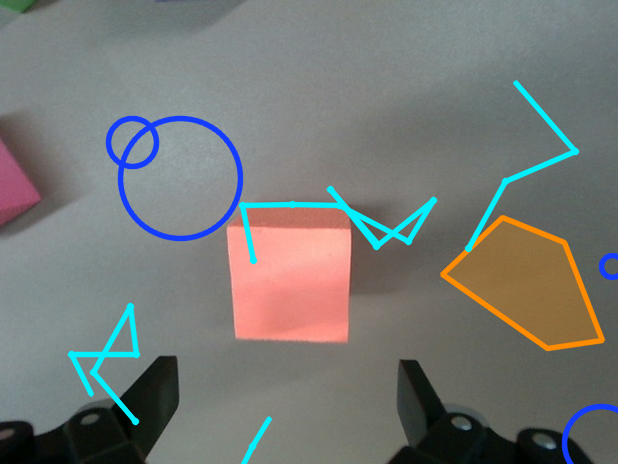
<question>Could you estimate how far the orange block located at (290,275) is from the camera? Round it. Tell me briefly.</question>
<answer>0.19 meters from the camera.</answer>
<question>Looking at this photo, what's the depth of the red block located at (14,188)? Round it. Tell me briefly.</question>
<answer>Estimated at 0.23 meters.</answer>
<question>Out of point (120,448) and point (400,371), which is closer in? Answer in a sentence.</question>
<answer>Pretty sure it's point (120,448).</answer>
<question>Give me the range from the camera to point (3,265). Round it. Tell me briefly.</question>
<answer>Somewhere near 0.26 meters.</answer>
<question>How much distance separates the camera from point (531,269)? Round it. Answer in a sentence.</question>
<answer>I'd estimate 0.24 meters.</answer>
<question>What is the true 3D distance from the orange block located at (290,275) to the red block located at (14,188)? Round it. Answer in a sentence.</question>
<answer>I get 0.19 meters.</answer>
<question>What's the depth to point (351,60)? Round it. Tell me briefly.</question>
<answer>Depth: 0.21 meters.</answer>
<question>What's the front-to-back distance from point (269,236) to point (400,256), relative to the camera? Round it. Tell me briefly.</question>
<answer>0.06 meters more distance.</answer>
